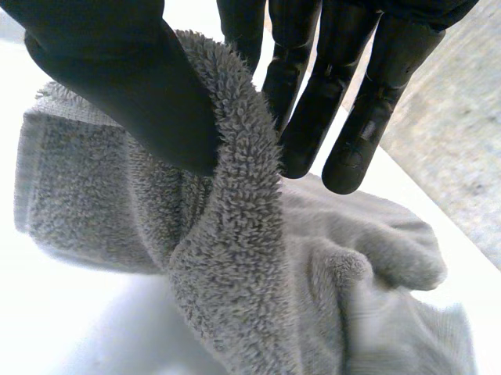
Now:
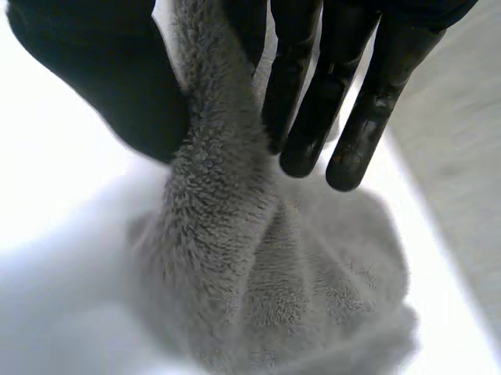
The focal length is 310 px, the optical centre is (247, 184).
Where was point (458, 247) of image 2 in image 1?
out of view
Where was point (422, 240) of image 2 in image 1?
[476, 260]
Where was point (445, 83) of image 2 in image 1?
[448, 104]
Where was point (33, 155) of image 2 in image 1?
[105, 282]
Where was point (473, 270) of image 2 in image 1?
out of view
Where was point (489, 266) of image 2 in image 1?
out of view
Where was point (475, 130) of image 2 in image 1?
[493, 140]
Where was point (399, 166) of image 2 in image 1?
[426, 190]
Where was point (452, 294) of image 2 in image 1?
out of view
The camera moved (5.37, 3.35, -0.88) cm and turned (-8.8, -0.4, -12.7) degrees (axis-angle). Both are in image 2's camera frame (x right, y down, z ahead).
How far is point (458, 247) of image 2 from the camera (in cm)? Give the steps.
Same point in image 1: out of view, so can't triangulate
Depth by eye ≈ 55.6 cm
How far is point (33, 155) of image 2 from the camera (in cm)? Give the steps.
Same point in image 1: (105, 282)
Lens distortion: small
With the camera's turn undone = (105, 282) rotated by (8.8, 0.4, 12.7) degrees = (99, 200)
Shift in x = 99 − 33 = 66 px
Pixels from centre = 99 − 247 = -148 px
Depth = (focal length × move right − pixels from centre × move ahead) ÷ shift = (310 × 5.37 − (-148) × (-0.88)) ÷ 66 = (1664.7 − 130.24) ÷ 66 = 1534.46 ÷ 66 = 23.2 cm
